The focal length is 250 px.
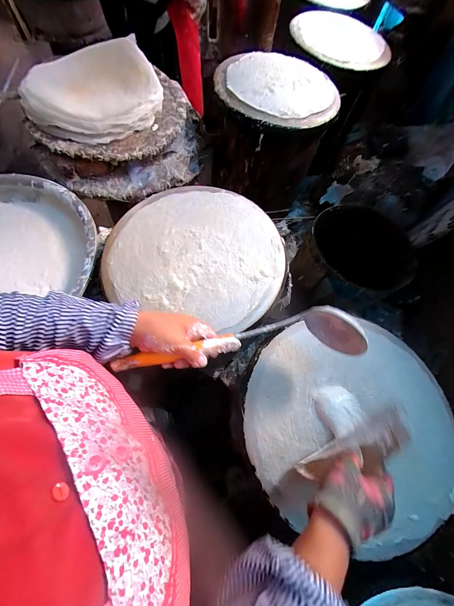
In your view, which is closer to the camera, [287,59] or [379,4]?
[287,59]

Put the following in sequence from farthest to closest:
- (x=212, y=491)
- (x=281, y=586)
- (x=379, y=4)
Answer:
(x=379, y=4)
(x=212, y=491)
(x=281, y=586)

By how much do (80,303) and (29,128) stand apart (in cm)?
69.0

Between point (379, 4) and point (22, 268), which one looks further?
point (379, 4)

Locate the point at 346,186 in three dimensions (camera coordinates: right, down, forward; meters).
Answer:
(0.464, -0.449, 0.951)

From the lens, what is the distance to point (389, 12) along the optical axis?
149.5 cm

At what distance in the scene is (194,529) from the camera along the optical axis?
109.8cm

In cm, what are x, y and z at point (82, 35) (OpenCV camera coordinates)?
(-73.5, -135.8, 125.2)

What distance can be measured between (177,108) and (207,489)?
1.551 m

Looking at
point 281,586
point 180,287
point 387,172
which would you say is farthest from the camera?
point 387,172

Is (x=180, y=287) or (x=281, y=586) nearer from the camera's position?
(x=281, y=586)

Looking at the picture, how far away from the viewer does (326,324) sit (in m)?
0.381

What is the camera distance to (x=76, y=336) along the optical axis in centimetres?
30.4

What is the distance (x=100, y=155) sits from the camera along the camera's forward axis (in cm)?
64.8

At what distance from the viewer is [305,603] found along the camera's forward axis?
8.80 inches

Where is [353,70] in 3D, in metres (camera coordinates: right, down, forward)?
(0.448, -0.820, 0.869)

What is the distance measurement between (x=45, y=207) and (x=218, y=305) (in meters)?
0.615

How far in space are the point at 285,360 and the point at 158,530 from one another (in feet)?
1.026

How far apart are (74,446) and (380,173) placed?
1148 mm

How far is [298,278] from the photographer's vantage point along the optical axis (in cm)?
79.0

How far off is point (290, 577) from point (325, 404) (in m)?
0.226

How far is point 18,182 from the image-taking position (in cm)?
65.6

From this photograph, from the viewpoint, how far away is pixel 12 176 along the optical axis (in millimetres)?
649
